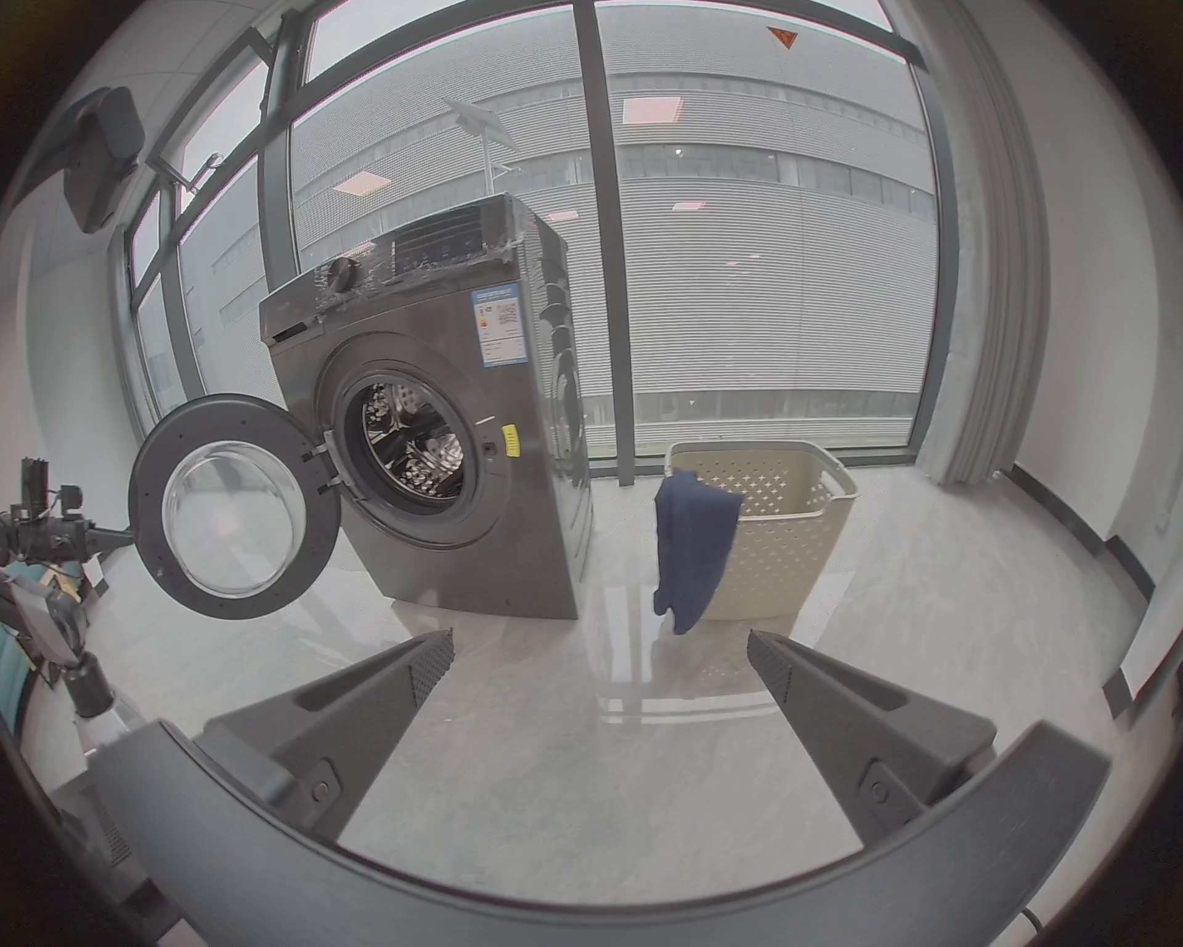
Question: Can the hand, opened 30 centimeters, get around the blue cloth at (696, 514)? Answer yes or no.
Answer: yes

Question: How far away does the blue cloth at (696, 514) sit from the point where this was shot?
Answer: From the look of it, the blue cloth at (696, 514) is 50 centimeters from the camera.

